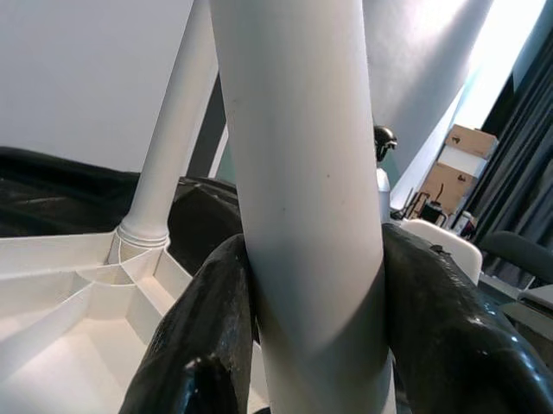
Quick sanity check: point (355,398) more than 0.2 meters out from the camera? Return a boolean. False
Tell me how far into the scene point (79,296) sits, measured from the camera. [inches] The depth is 10.6 inches.
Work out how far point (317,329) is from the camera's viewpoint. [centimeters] Depth: 7.5 centimeters.
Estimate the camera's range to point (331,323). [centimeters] About 7.4 centimeters from the camera.
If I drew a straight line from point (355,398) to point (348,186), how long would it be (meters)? Around 0.048 meters, point to point.
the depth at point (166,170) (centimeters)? Roughly 33.3 centimeters from the viewpoint.
